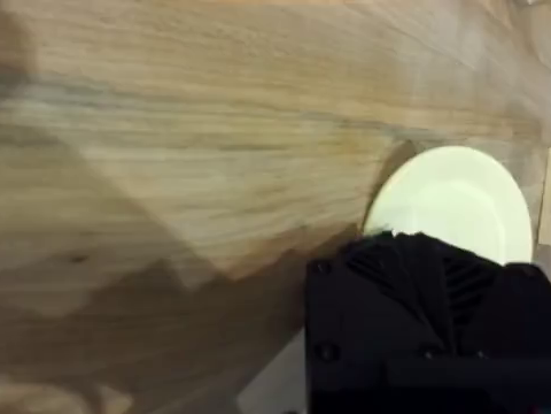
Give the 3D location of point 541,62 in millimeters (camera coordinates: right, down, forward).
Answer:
(293, -159, 448)

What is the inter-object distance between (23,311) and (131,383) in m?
0.037

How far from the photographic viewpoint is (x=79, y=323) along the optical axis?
0.105 metres

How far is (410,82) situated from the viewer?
22.2 centimetres

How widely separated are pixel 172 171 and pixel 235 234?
0.032 metres

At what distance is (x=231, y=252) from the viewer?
5.48 inches

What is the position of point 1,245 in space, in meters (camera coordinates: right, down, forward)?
(-0.058, 0.008, 0.091)

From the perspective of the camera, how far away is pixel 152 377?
12.2 cm

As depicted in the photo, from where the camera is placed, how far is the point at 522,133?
419 millimetres

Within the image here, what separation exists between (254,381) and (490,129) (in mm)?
288

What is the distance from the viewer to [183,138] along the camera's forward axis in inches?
4.78

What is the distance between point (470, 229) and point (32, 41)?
0.652 ft

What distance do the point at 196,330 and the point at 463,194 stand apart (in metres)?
0.151

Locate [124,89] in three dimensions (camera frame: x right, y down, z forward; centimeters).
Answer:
(-3.8, -3.0, 10.7)

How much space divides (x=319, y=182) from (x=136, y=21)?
0.091m

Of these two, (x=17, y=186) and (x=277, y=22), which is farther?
(x=277, y=22)

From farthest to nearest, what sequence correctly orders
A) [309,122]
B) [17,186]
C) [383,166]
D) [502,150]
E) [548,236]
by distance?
[548,236] > [502,150] > [383,166] > [309,122] > [17,186]

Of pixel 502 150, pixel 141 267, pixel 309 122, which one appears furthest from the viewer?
pixel 502 150

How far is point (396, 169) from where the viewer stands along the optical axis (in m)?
0.199

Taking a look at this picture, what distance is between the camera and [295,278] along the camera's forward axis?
16.6cm

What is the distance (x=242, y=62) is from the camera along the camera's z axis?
13.5 cm

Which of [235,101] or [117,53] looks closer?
[117,53]

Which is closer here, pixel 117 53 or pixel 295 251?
pixel 117 53
